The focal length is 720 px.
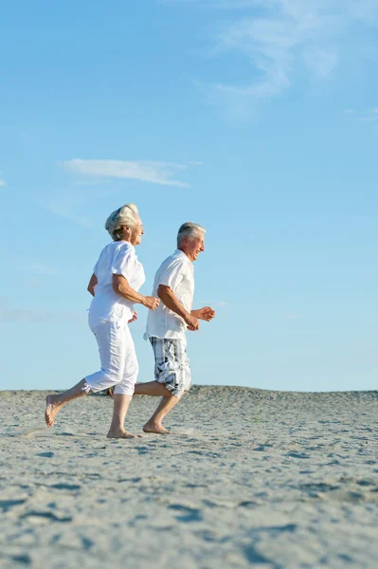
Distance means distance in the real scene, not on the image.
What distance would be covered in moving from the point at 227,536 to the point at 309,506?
740mm

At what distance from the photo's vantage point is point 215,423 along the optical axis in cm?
1103

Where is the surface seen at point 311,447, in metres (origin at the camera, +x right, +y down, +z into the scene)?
(1.13, 1.50, 6.61)

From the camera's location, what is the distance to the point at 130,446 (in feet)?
19.9

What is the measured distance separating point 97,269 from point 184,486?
303 centimetres

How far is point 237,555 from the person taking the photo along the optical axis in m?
2.55

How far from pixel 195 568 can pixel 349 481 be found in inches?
79.7

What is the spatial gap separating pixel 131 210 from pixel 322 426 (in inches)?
211

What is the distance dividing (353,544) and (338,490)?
1118mm

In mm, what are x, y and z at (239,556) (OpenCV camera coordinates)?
(179, 966, 2547)

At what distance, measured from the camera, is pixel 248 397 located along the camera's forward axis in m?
18.6

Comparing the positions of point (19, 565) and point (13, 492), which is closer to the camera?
point (19, 565)

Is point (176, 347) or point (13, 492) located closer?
point (13, 492)

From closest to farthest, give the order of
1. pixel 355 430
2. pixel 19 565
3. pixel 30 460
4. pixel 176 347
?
pixel 19 565 < pixel 30 460 < pixel 176 347 < pixel 355 430

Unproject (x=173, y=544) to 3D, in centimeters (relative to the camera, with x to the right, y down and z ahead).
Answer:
(-6, 98, 269)

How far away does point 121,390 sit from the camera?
656cm

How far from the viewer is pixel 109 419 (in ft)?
38.6

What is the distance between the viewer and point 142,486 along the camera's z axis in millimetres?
3926

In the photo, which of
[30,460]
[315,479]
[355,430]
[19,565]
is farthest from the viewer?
[355,430]

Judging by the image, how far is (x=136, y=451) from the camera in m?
5.67

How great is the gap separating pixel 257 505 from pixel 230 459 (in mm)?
1908

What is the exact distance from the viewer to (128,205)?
666 cm

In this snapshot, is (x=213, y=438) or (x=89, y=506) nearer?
(x=89, y=506)
